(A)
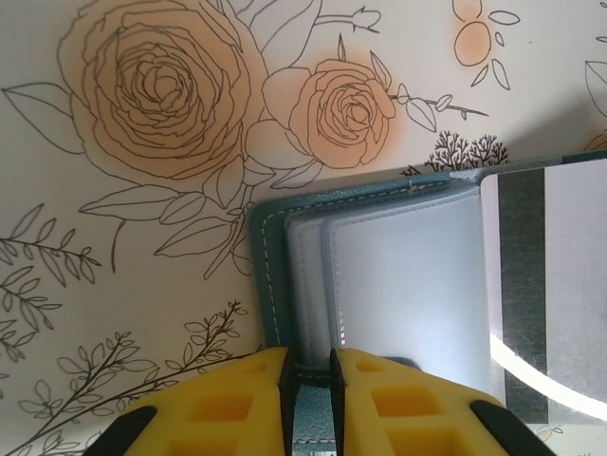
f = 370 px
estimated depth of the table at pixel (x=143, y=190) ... 8cm
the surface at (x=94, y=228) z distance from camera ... 8cm
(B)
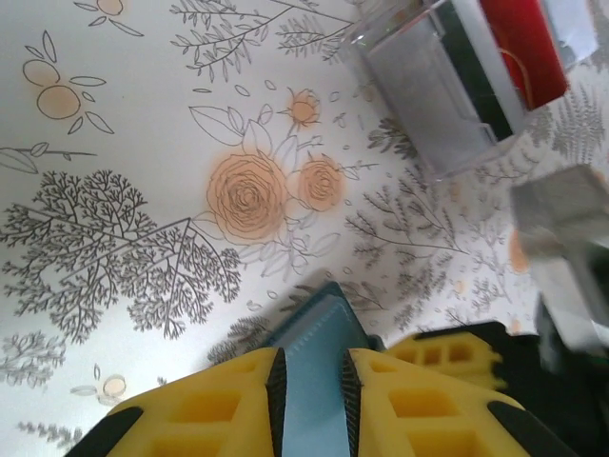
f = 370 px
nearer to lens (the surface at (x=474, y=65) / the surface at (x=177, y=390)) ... The surface at (x=177, y=390)
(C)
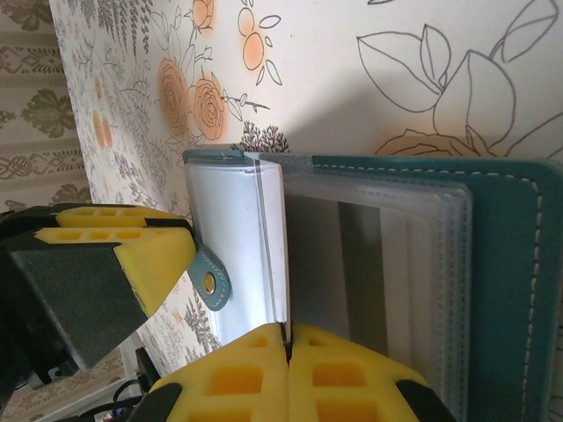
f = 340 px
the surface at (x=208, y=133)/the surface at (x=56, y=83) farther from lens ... The surface at (x=56, y=83)
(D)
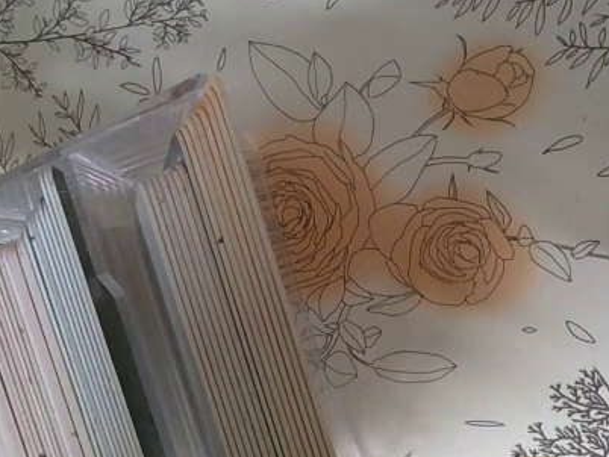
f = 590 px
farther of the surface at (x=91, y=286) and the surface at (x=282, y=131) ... The surface at (x=282, y=131)
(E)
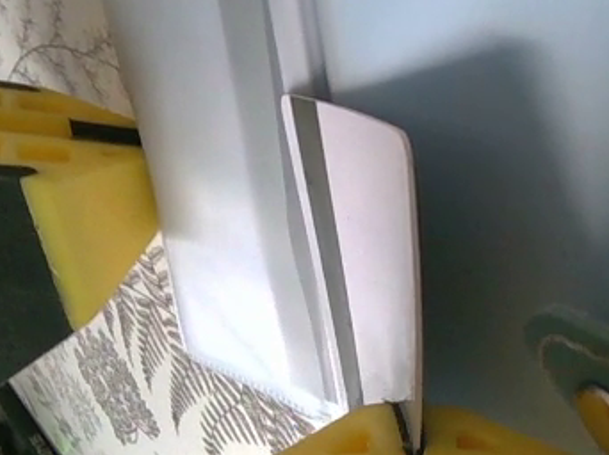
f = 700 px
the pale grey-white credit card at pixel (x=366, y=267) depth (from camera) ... 10cm
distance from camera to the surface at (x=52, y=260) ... 14cm
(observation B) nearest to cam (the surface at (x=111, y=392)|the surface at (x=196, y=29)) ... The surface at (x=111, y=392)
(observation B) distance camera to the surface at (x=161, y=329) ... 14cm
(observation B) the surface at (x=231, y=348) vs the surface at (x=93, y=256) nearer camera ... The surface at (x=93, y=256)
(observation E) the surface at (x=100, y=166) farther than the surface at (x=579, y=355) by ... 8cm
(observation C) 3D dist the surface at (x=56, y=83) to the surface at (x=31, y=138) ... 9cm
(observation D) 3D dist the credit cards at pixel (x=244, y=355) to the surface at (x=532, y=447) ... 8cm
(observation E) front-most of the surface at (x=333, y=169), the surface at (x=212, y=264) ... The surface at (x=333, y=169)
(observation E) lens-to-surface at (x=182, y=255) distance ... 16cm
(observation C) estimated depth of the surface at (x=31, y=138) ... 49cm
